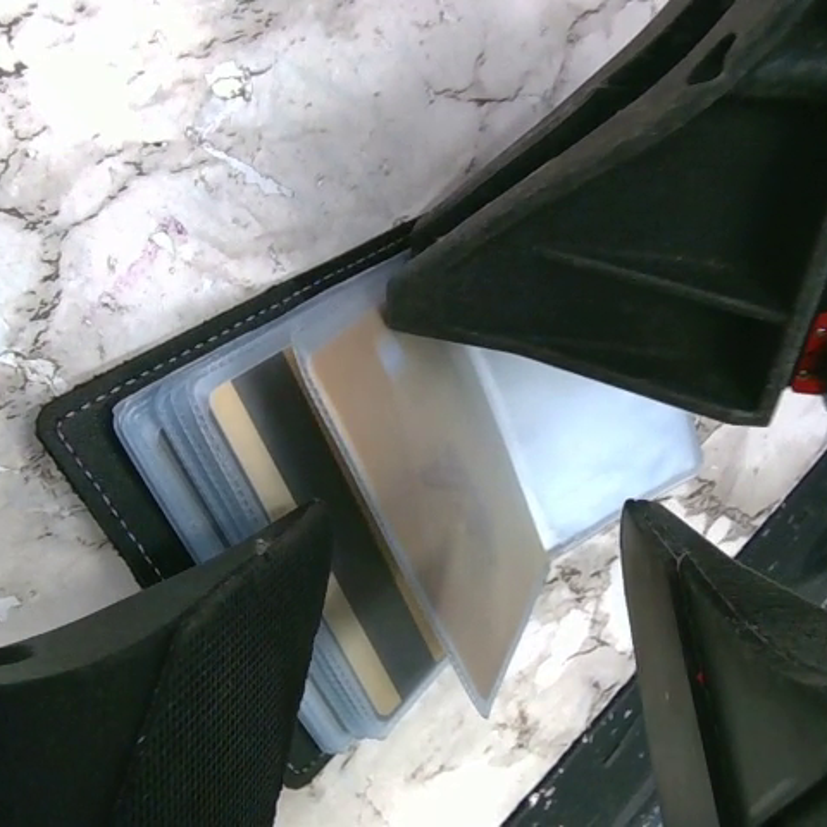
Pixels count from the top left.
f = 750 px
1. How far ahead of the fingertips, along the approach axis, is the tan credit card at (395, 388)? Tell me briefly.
Estimated 3.0cm.
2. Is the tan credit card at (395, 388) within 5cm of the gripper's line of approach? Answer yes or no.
yes
